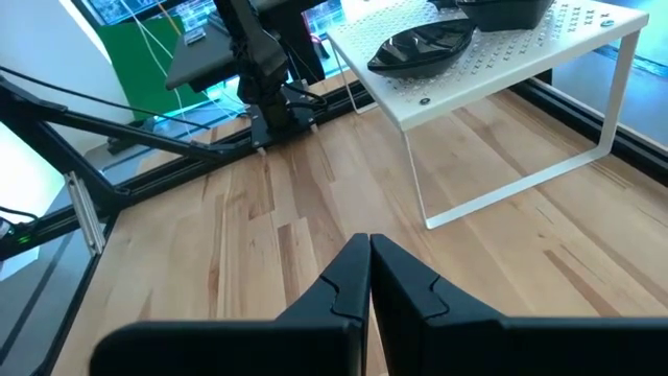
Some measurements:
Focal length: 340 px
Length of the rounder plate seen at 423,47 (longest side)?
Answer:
9.3 cm.
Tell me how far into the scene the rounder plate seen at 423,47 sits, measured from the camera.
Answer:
31.4 cm.
